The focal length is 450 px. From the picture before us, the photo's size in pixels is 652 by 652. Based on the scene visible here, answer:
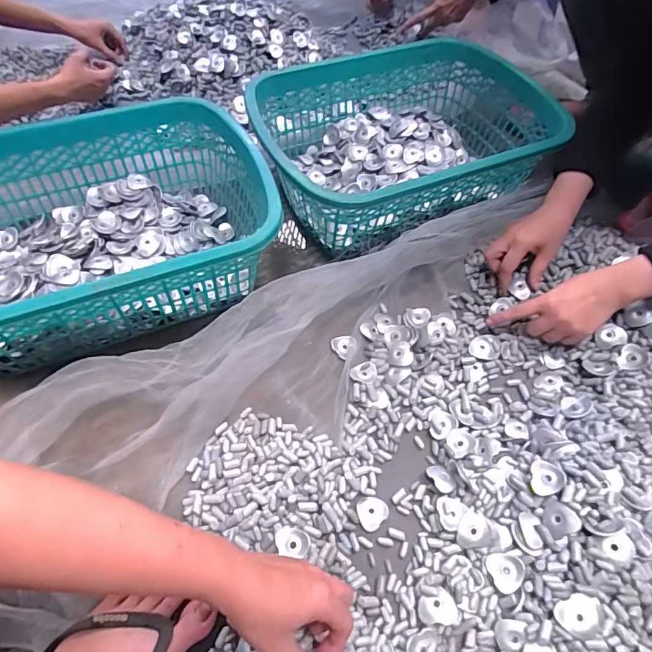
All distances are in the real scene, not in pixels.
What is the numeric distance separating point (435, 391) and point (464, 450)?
0.086 m

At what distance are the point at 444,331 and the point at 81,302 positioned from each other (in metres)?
0.449

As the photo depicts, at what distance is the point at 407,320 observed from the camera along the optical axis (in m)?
0.644

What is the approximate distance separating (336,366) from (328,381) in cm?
2.6

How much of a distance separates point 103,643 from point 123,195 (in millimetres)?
573

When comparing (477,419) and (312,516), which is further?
(477,419)

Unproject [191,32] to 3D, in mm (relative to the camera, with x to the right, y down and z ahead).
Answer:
(-277, -606, 937)

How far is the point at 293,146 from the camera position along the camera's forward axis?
0.834 m

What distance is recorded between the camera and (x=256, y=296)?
570mm

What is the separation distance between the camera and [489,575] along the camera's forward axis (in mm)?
464

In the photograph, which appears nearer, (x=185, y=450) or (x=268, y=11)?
(x=185, y=450)

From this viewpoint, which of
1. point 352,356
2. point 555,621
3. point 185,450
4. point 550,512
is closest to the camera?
point 555,621

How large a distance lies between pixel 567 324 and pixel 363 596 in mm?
391

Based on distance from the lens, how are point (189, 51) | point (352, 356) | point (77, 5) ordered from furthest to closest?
point (77, 5), point (189, 51), point (352, 356)

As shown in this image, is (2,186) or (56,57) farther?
(56,57)

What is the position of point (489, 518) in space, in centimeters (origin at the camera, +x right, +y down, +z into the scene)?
(17.6, 20.9, 49.2)

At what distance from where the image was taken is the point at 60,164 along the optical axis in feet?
2.182

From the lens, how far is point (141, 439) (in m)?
0.527

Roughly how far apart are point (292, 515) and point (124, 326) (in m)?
0.323

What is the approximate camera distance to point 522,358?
62.1 cm

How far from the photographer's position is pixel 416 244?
64.1cm

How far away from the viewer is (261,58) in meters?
0.908

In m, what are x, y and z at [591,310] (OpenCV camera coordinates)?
(0.326, -0.019, 0.558)
